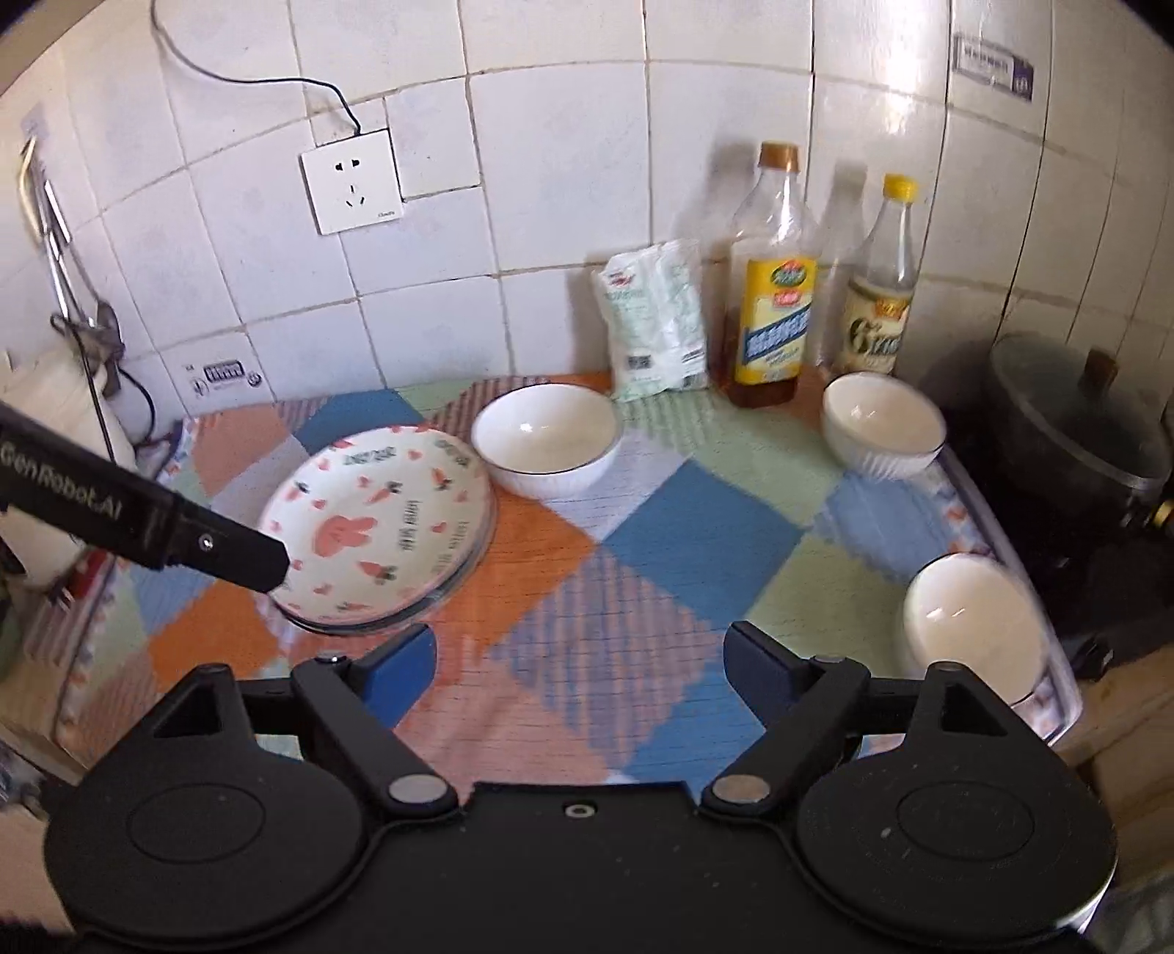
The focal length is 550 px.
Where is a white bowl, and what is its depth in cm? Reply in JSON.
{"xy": [548, 442], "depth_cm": 47.3}
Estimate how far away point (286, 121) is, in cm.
35.5
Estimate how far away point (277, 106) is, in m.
0.34
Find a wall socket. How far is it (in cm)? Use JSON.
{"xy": [352, 180], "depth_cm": 40.7}
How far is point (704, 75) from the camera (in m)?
0.35
